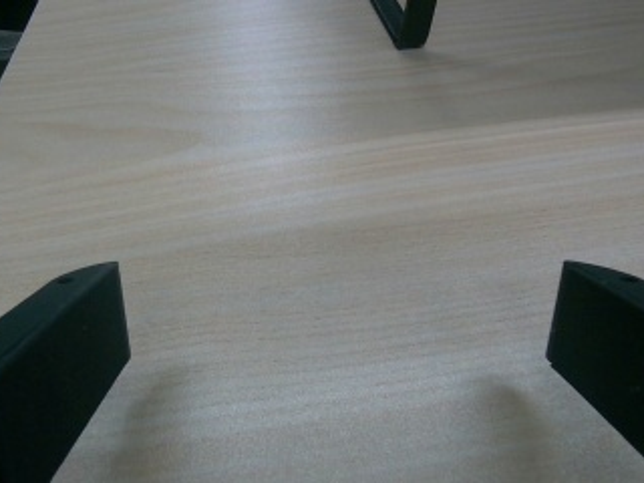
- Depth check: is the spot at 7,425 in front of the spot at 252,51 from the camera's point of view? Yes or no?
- Yes
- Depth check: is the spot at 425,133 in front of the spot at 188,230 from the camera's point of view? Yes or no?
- No
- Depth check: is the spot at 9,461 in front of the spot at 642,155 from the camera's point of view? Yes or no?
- Yes
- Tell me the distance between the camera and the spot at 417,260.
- 17.0 centimetres
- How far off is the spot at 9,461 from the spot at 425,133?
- 20.2 centimetres
